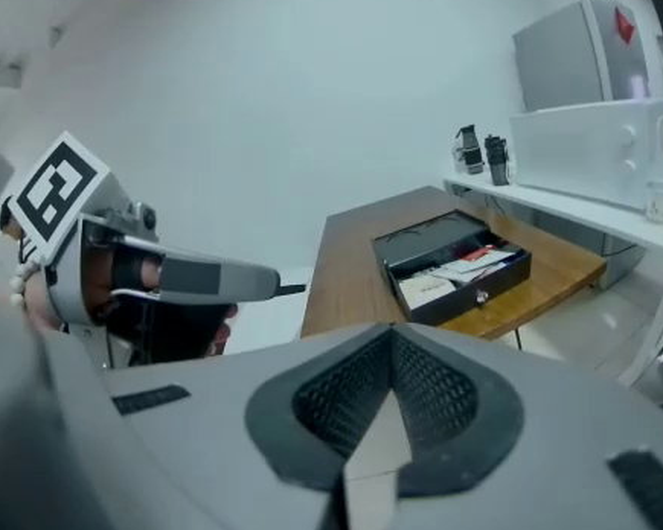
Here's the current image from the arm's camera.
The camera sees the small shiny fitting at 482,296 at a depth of 326 mm.
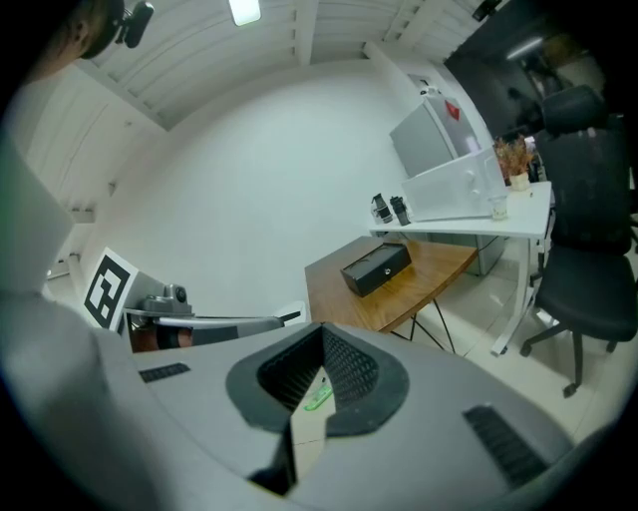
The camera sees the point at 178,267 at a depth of 1148 mm.
